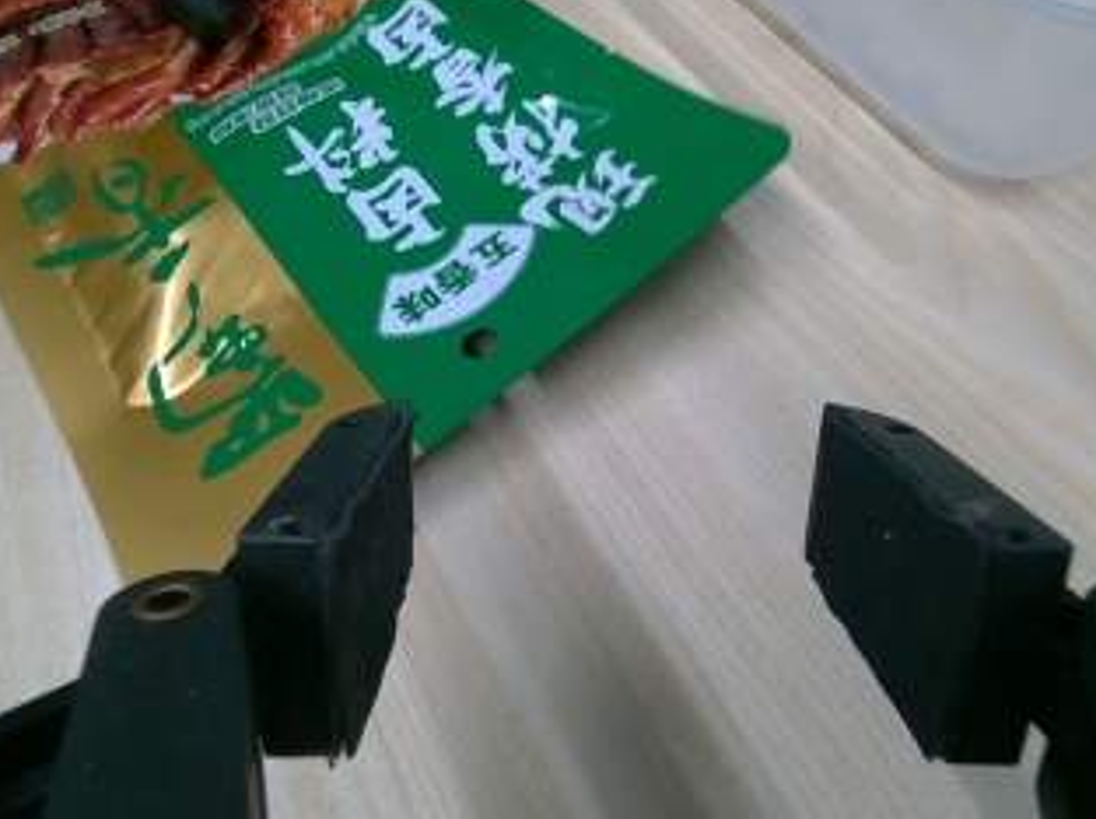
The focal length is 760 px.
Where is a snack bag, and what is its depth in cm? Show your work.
Pixel: (313, 187)
Endpoints: (10, 313), (581, 39)
Size in pixels = √((581 - 10)² + (313 - 39)²) = 633 px
True size ≈ 16.2 cm
Depth = focal length · true size / size in pixels = 760 · 16.2 / 633 = 19.5 cm
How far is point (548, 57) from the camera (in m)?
0.202
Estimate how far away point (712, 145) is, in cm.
18.3
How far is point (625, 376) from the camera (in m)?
0.167
